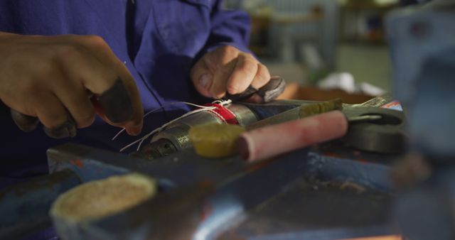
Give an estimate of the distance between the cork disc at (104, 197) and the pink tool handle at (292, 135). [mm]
165 millimetres.
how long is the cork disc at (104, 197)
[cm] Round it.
8 centimetres.
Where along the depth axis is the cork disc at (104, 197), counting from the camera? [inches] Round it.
20 inches.
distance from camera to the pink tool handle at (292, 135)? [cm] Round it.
56 centimetres.
